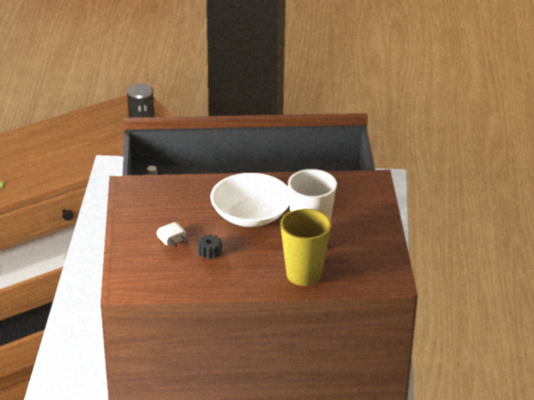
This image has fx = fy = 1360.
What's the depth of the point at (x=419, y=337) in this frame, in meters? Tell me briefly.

Looks like 3.65 m.

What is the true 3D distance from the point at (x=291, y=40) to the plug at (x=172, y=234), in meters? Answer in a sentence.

I get 2.97 m.

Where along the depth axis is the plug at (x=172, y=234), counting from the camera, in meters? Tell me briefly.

About 2.03 m.

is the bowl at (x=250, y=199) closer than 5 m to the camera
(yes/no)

Yes.

